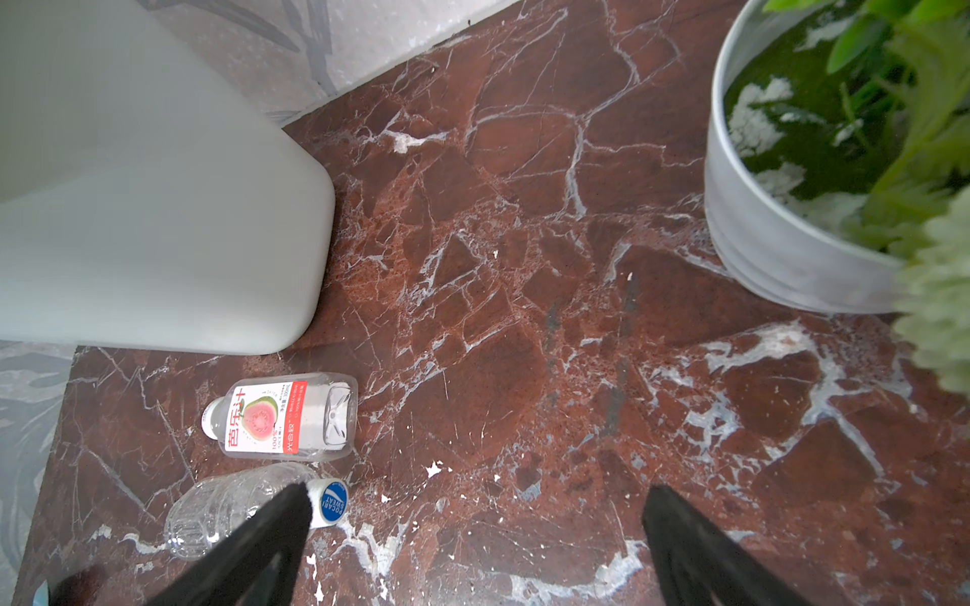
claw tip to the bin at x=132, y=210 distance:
9.9 in
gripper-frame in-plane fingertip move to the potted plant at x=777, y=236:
4.2 in right / 2.2 in up
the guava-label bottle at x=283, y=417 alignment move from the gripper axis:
5.8 in left / 4.3 in down
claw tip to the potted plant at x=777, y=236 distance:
5.1 in
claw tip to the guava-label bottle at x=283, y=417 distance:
9.3 in
